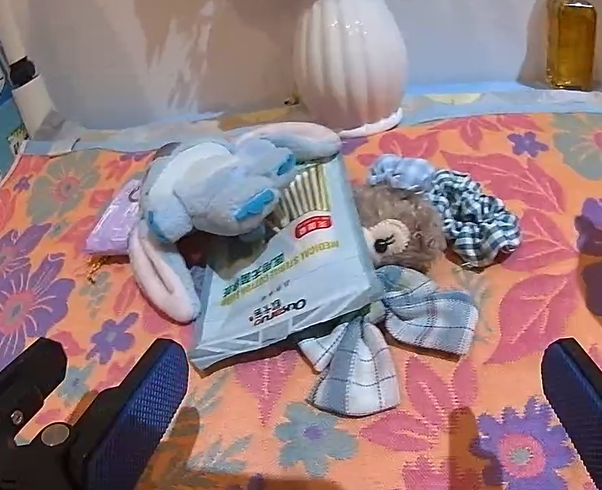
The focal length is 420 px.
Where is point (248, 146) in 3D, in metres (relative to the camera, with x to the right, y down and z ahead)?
(-0.030, -0.054, 0.229)

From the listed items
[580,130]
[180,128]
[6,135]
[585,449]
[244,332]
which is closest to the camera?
[585,449]

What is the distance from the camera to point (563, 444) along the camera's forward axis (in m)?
0.123

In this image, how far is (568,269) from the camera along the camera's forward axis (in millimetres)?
181

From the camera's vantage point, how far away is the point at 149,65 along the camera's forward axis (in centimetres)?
44.9

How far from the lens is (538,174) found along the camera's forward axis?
0.241m

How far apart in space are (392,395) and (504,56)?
0.370 meters

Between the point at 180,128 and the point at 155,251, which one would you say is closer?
the point at 155,251

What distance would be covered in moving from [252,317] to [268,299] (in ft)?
0.038

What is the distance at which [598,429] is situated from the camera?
0.224 ft

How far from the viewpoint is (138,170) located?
370 mm

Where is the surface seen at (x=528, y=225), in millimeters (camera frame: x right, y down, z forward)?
(126, -10, 212)

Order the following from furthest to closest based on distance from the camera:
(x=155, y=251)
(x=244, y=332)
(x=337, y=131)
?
(x=337, y=131) > (x=155, y=251) > (x=244, y=332)

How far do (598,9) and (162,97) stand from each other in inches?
19.77

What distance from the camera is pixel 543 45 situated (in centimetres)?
34.4

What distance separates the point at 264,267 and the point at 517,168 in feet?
0.573

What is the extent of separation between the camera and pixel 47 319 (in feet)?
0.803

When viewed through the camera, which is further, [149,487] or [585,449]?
[149,487]

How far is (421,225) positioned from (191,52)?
367mm

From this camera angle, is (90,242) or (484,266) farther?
(90,242)

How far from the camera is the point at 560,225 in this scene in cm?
20.5

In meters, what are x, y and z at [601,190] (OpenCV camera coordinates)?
(0.187, -0.033, 0.215)

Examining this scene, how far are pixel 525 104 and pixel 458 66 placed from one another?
3.98 inches
